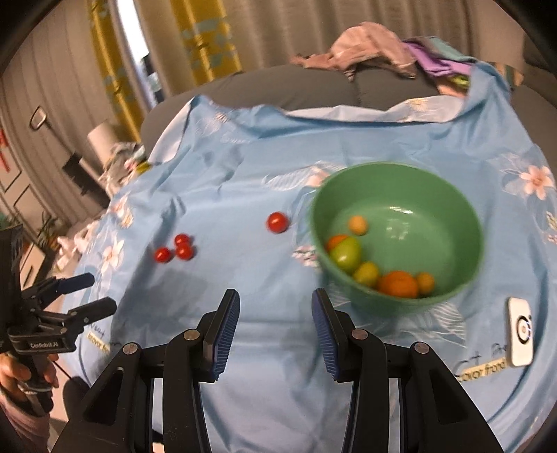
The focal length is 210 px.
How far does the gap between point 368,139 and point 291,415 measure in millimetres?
550

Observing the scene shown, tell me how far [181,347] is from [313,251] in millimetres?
195

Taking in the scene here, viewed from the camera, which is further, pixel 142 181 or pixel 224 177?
pixel 142 181

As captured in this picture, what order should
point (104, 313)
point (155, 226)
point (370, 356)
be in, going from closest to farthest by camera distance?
point (370, 356) < point (104, 313) < point (155, 226)

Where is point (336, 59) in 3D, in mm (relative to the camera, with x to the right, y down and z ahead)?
(173, -523, 444)

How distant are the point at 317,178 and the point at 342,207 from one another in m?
0.080

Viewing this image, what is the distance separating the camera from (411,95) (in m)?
0.415

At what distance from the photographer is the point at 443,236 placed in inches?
9.03

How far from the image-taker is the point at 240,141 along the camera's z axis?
58.9 centimetres

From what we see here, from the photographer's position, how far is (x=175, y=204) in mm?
398

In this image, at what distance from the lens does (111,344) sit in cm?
20.8

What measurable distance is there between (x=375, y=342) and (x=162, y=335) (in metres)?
0.266

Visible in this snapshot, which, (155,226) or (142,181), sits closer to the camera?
(155,226)

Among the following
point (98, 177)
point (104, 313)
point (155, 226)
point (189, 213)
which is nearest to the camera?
point (104, 313)

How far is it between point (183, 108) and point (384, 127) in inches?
23.54

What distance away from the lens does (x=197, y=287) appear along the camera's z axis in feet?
0.924

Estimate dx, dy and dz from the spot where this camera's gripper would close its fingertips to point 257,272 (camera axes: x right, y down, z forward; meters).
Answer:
(-0.027, 0.008, 0.149)

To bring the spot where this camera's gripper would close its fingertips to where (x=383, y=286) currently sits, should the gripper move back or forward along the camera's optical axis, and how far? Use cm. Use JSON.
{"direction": "forward", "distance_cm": 6.7}

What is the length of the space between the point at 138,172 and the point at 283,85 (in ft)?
2.014

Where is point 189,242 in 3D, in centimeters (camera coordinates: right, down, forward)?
(-14.9, 0.5, 34.2)

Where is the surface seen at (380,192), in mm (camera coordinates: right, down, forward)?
(150, -68, 280)

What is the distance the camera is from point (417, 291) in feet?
0.602

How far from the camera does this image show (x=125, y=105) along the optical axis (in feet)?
2.651

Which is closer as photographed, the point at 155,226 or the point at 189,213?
the point at 155,226

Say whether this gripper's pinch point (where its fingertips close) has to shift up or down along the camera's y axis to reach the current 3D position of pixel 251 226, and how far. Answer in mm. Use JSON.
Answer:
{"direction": "up", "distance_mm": 57}

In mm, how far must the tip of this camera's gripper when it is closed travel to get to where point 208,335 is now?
60

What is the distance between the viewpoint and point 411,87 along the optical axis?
408 mm
